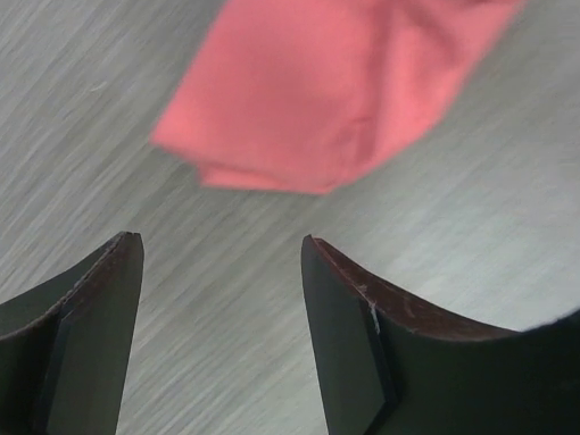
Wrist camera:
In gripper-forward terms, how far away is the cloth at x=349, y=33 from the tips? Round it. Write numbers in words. Three inches
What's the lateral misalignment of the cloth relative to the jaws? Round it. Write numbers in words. Right: two inches
